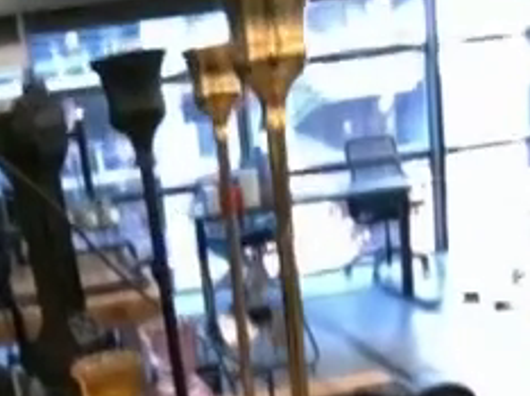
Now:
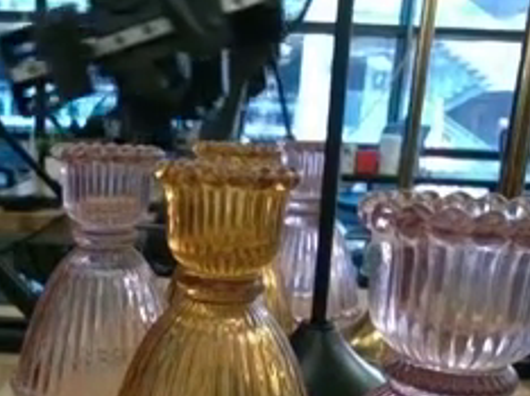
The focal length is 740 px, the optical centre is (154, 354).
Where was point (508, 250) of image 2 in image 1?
out of view
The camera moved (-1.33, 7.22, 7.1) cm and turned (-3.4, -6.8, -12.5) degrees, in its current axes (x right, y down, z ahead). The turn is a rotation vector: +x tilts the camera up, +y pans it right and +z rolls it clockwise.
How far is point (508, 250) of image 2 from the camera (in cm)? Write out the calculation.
In image 1: out of view, so can't triangulate
Estimated depth ≈ 11.3 cm
